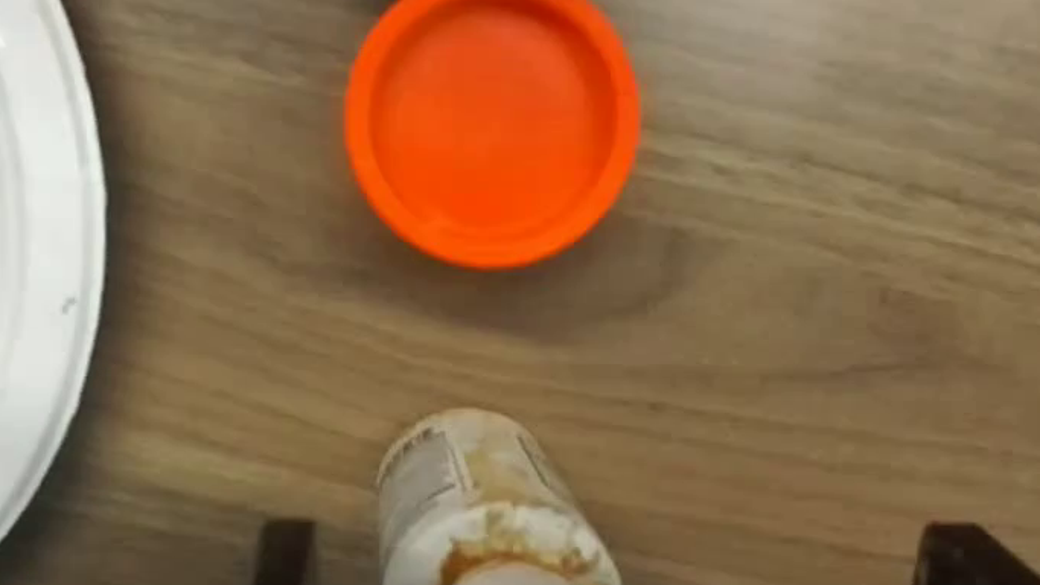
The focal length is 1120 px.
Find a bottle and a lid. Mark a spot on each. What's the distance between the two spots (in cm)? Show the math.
Bottle: at (501, 578), depth ≈ 17.1 cm
Lid: at (495, 93), depth ≈ 19.4 cm
Gap in the image plane ≈ 8.1 cm
Depth gap = 19.4 - 17.1 = 2.3 cm
Distance = sqrt(gap in the image plane^2 + depth gap^2) = sqrt(8.1^2 + 2.3^2) = 8.4 cm
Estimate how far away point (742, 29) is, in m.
0.243
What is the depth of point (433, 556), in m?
0.181
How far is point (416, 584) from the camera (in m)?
0.181
